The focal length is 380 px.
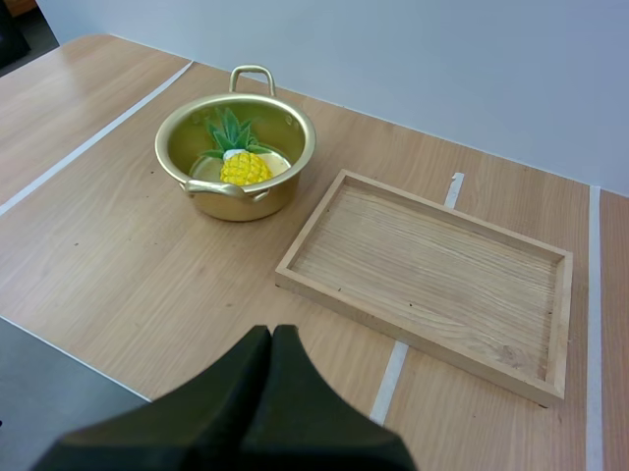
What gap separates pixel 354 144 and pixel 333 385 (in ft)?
1.039

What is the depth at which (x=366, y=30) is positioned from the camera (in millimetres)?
468

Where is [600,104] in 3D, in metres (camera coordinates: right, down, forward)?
(0.313, -0.150, 0.417)

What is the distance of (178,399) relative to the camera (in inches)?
2.71

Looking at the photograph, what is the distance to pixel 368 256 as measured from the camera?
39.1 cm

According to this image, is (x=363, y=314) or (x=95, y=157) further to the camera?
(x=95, y=157)

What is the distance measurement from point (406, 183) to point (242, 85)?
301mm

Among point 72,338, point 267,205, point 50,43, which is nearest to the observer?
point 72,338

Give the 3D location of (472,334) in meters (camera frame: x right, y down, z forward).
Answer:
(0.141, 0.086, 0.345)

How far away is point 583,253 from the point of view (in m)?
0.418

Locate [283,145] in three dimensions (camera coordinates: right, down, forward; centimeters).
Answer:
(-4.1, -11.4, 46.4)

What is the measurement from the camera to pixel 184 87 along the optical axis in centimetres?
57.0

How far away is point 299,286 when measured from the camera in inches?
14.05

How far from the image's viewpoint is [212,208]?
1.298 ft

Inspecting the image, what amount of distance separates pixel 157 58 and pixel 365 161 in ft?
1.303

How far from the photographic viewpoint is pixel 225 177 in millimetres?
401

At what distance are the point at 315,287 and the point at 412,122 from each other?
308 millimetres

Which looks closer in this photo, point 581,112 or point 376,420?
point 376,420

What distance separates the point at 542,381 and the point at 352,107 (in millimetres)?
419

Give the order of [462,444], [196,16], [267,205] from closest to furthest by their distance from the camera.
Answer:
[462,444], [267,205], [196,16]

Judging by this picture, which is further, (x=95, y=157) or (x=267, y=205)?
(x=95, y=157)

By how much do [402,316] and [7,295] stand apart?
37.0 cm

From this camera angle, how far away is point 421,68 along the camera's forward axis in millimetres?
472
